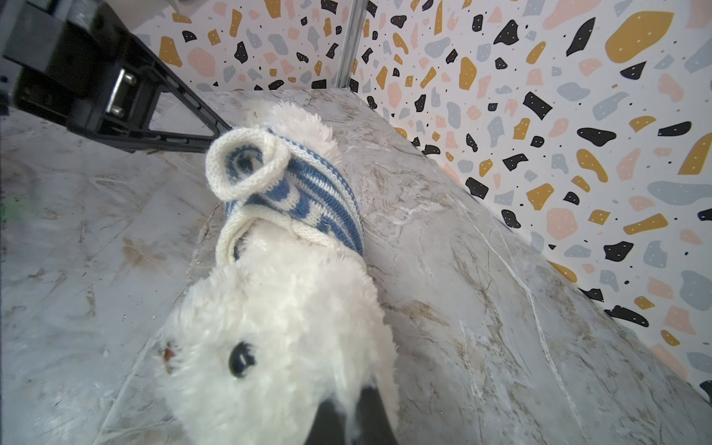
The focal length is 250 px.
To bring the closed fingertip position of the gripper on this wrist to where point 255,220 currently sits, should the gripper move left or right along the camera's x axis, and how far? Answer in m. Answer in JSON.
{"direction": "left", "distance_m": 0.047}

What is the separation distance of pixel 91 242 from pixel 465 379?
0.466 meters

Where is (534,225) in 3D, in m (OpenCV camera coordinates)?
(0.398, 0.013, 0.543)

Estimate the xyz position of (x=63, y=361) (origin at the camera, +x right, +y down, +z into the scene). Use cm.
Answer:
(-25.0, 11.6, 21.9)

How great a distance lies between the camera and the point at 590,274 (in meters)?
0.493

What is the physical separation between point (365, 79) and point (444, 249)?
1.893 ft

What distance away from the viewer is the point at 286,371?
87mm

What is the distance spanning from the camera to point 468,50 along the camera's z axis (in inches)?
21.58

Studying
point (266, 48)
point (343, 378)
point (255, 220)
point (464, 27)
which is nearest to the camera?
point (343, 378)

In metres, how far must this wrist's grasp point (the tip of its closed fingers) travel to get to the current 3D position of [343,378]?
0.020

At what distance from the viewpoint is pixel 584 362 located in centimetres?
37.3

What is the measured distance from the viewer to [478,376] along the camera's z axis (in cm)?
31.3

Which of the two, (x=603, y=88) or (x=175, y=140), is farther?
(x=603, y=88)

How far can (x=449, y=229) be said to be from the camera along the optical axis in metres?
0.485

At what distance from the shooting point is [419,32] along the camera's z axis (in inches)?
24.19

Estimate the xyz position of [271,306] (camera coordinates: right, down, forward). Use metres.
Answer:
(-0.033, 0.034, 0.104)

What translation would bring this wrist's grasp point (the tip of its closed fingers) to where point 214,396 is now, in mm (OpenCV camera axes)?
(-54, 17, 8)

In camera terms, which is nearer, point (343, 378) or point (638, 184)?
point (343, 378)

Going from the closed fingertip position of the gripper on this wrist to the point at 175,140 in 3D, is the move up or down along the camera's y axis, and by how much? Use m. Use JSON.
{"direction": "up", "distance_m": 0.103}

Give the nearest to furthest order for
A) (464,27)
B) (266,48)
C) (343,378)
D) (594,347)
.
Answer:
(343,378), (594,347), (464,27), (266,48)

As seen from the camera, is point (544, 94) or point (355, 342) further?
point (544, 94)

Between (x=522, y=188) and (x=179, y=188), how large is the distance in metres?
0.647

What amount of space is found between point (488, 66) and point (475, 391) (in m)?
0.562

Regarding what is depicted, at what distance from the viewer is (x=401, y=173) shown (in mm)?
565

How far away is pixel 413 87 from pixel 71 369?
75.4 cm

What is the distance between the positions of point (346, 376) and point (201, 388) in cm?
7.0

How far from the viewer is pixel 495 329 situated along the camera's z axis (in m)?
0.366
